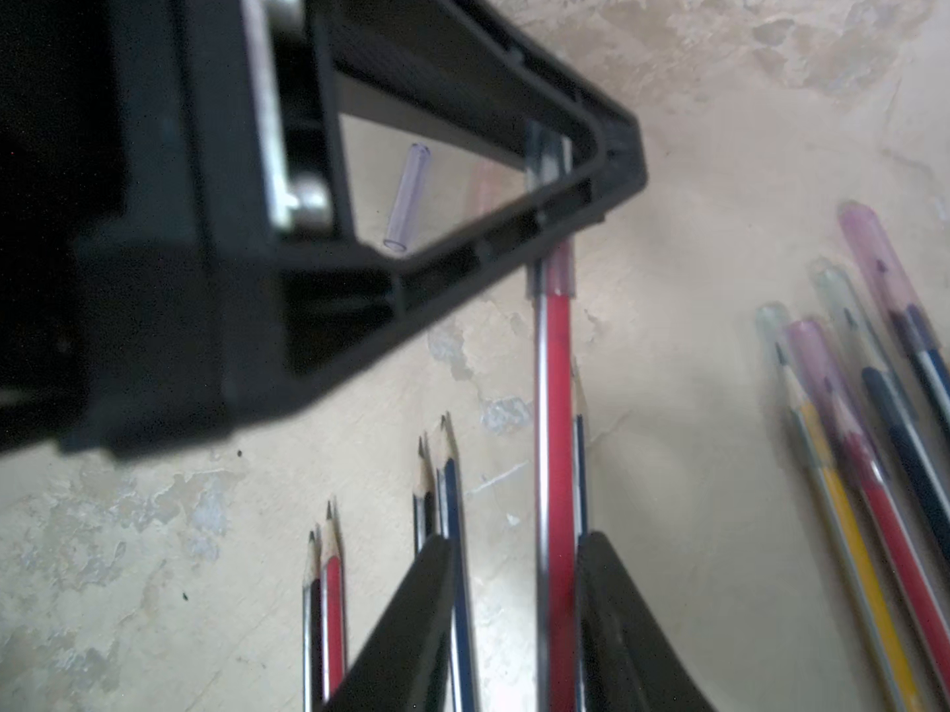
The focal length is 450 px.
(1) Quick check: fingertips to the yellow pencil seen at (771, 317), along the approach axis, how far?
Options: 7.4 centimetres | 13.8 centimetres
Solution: 7.4 centimetres
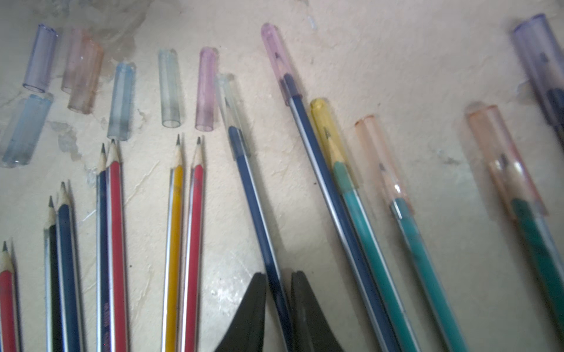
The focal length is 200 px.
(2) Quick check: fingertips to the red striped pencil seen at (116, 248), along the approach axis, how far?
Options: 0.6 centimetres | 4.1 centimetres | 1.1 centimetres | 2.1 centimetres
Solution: 2.1 centimetres
